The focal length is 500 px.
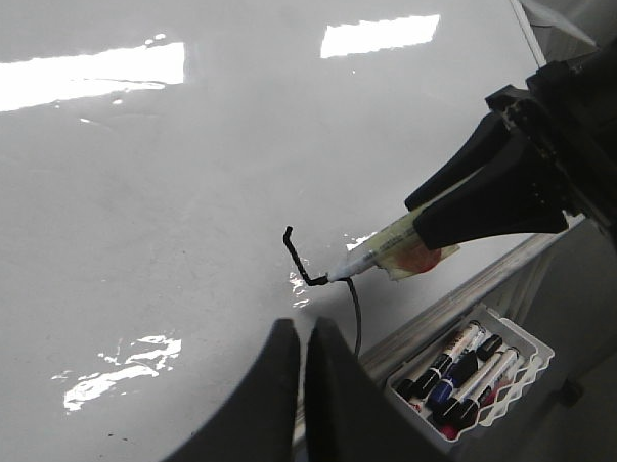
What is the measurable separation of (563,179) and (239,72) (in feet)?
0.699

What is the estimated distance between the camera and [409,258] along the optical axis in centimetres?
29.2

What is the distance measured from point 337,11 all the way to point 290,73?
0.084m

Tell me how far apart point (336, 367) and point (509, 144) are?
202 mm

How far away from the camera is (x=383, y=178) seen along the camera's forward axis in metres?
0.406

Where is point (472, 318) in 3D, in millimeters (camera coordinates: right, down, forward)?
(203, 108, 634)

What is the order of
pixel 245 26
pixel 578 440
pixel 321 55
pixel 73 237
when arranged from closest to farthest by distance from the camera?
1. pixel 73 237
2. pixel 245 26
3. pixel 321 55
4. pixel 578 440

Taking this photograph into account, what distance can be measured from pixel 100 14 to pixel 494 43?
41.3 centimetres

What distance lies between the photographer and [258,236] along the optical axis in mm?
327

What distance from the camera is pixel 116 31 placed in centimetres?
29.4

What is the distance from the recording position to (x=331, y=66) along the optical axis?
39.3cm

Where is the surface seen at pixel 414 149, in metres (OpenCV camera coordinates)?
(0.092, -0.070, 0.435)

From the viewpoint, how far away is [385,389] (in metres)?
0.521

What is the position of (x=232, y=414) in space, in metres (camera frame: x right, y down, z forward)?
(-0.011, 0.027, 0.075)

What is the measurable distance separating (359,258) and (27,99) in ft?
0.649

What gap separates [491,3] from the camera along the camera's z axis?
550 millimetres

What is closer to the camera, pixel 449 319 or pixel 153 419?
pixel 153 419

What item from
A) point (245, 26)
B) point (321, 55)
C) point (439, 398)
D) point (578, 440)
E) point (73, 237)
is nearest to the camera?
point (73, 237)

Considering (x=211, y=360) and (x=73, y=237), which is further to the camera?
(x=211, y=360)

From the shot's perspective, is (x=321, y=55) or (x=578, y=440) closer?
(x=321, y=55)

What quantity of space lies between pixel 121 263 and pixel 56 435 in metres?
0.086

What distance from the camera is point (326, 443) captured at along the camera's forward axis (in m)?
0.073

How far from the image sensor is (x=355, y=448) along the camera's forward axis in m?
0.067
